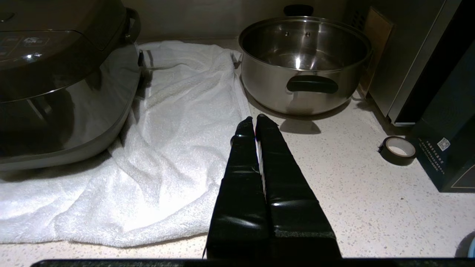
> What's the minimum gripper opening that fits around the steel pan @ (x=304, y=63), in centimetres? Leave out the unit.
21.6
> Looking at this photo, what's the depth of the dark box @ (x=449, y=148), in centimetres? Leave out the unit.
34.2
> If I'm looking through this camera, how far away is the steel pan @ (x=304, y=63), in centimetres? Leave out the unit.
56.0
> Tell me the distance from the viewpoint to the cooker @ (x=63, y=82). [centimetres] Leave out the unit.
27.7
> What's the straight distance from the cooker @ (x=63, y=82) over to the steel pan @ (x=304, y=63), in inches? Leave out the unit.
18.7
